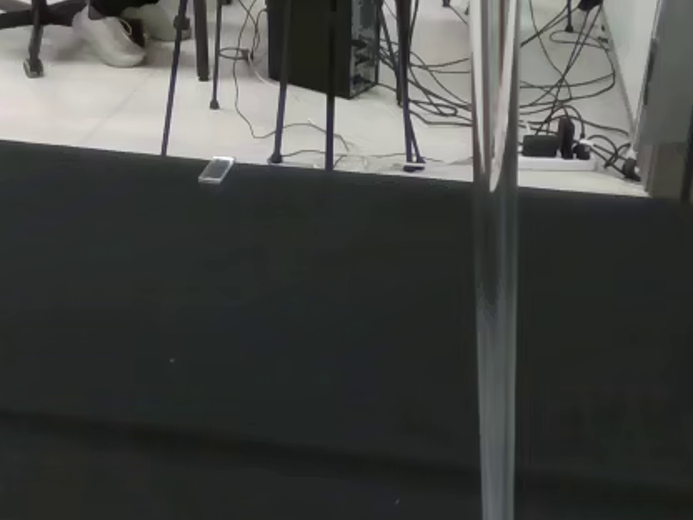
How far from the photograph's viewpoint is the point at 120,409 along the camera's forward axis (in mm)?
530

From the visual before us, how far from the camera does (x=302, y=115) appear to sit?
287.4cm

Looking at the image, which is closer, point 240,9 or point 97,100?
point 97,100

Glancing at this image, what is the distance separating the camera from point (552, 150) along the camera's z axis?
8.872ft

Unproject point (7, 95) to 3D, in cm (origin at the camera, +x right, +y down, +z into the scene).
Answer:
(-97.3, -47.3, 294.3)

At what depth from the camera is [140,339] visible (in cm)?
58.6

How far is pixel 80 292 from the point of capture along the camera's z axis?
24.77 inches

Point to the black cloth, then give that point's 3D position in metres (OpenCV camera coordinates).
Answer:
[149, 335], at (-0.114, 0.044, 0.589)

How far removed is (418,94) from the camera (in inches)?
120.58

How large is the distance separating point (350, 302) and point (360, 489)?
16.3 centimetres

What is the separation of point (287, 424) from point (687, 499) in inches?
7.74

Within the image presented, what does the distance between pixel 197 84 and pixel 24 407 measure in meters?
2.62

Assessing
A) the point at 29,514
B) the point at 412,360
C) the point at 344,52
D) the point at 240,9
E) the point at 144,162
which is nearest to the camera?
the point at 29,514

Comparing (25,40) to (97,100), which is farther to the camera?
(25,40)

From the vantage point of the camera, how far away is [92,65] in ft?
10.44

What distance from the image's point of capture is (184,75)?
311.9 centimetres

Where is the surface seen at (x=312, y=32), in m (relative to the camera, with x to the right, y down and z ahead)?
(-0.096, -0.641, 2.861)

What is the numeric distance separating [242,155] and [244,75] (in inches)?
23.24

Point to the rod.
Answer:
(495, 270)
